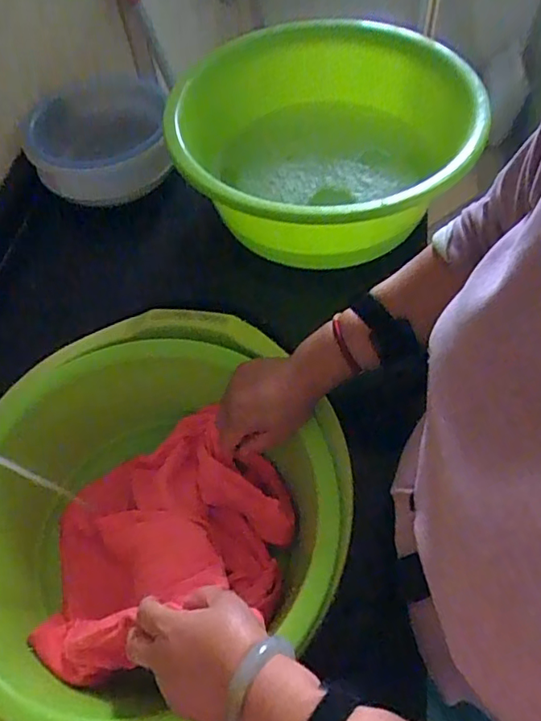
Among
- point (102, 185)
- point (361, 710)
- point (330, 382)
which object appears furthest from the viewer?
point (102, 185)

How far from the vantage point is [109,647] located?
49.0cm

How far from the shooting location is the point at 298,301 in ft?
2.150

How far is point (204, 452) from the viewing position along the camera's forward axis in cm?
63.4

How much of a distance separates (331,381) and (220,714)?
0.277 metres

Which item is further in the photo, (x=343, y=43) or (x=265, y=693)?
(x=343, y=43)

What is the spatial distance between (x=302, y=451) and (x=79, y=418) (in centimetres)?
25.7

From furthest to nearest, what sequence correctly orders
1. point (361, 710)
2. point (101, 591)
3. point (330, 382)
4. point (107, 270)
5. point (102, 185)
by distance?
point (107, 270) → point (102, 185) → point (101, 591) → point (330, 382) → point (361, 710)

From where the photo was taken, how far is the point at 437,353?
32.8 cm

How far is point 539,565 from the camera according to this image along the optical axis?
8.90 inches

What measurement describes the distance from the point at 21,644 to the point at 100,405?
0.789ft

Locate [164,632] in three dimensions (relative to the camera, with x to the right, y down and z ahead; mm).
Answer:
(-80, 206, 419)

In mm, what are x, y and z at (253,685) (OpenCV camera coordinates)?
(-12, 218, 371)

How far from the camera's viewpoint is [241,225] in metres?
0.586

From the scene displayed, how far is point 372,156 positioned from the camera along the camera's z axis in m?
0.725

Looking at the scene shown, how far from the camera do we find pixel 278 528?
0.576 metres

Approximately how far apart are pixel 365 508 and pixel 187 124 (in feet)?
1.754

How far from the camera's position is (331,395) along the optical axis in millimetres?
526

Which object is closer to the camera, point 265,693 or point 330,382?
point 265,693

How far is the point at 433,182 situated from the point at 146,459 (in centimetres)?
43.4

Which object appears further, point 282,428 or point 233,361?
point 233,361

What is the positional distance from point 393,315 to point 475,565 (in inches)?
9.57

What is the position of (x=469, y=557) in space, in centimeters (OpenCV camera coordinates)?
(9.8, 9.7, 27.2)
